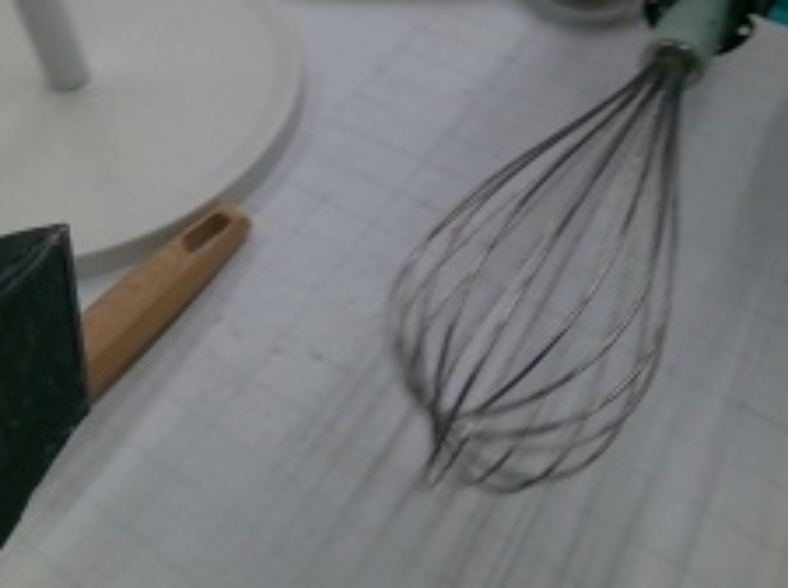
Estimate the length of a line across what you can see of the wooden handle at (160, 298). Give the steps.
True size ≈ 2.2 cm
Endpoints: (133, 271), (178, 316)
Size in the image = √((178 - 133)² + (316 - 271)²) = 64 px
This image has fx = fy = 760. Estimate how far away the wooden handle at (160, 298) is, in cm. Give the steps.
Distance = focal length · true size / size in the image = 760 · 2.2 / 64 = 26.1 cm
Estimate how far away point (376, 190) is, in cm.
30.8
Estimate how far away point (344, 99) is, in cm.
34.3
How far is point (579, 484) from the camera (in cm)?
23.1
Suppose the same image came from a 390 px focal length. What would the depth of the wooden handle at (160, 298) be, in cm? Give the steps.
Distance = focal length · true size / size in the image = 390 · 2.2 / 64 = 13.4 cm
